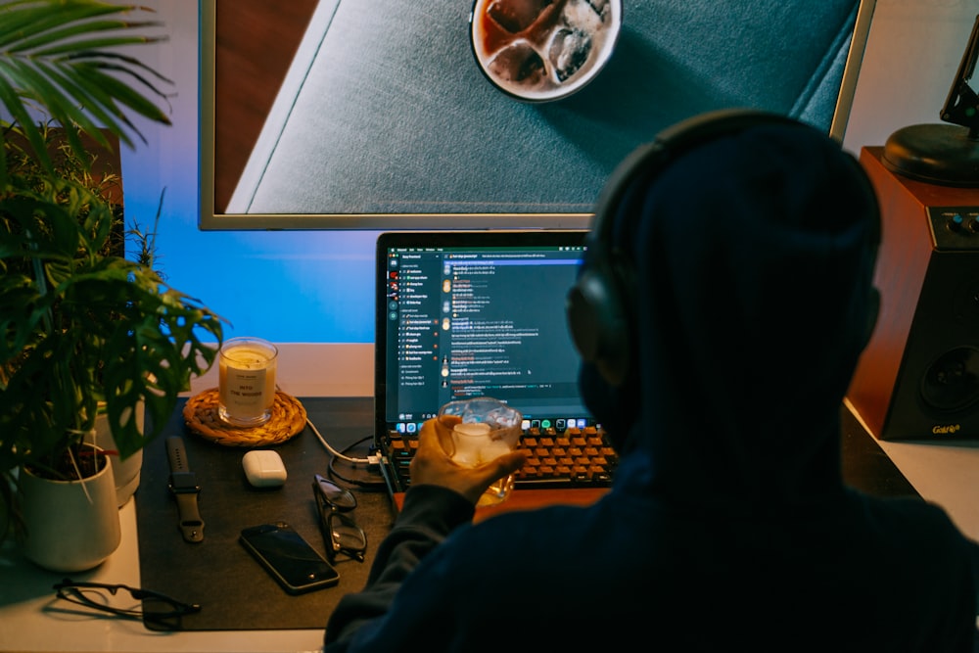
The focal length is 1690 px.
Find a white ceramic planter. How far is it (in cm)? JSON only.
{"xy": [69, 521], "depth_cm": 175.3}
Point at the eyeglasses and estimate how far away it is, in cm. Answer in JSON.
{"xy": [102, 600], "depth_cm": 175.5}
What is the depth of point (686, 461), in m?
1.300
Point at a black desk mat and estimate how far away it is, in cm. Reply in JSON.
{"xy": [294, 503], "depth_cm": 194.1}
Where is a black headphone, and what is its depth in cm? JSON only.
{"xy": [615, 267], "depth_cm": 134.6}
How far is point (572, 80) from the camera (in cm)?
215.7
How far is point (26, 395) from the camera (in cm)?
169.2
